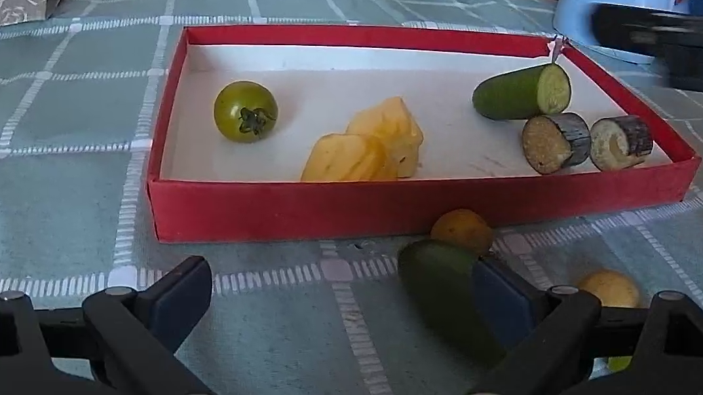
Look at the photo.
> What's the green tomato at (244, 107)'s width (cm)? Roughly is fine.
About 3 cm.
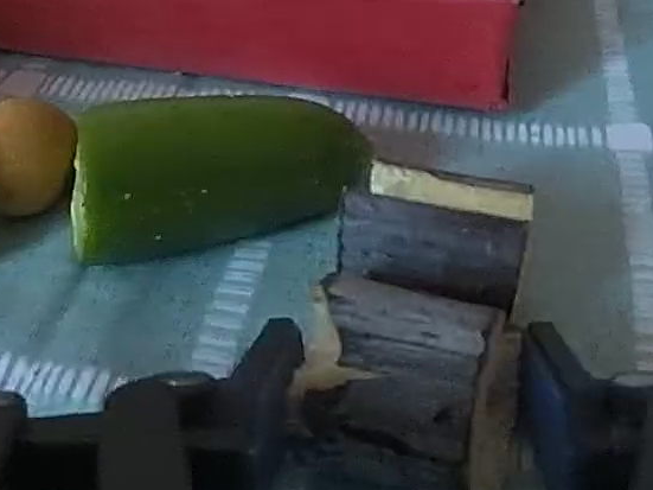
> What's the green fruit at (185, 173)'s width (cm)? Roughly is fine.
About 3 cm.
